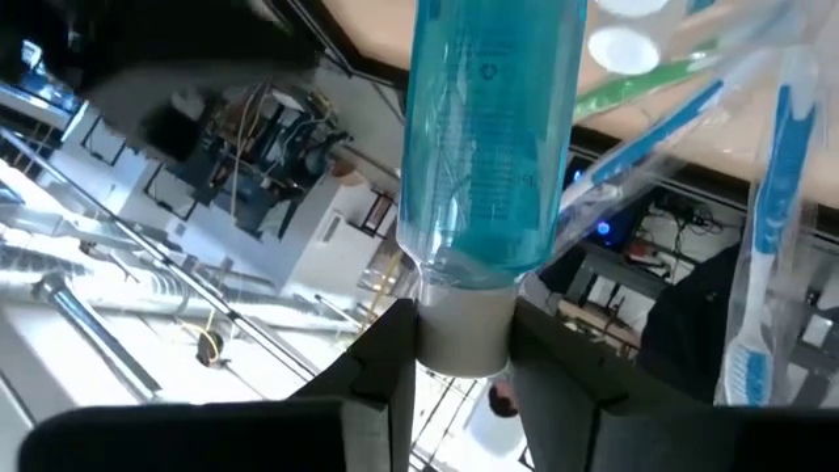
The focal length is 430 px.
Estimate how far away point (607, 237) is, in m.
2.285
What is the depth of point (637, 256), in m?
2.533
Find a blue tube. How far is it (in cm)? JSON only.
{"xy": [496, 131], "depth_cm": 8.1}
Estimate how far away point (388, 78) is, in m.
0.477
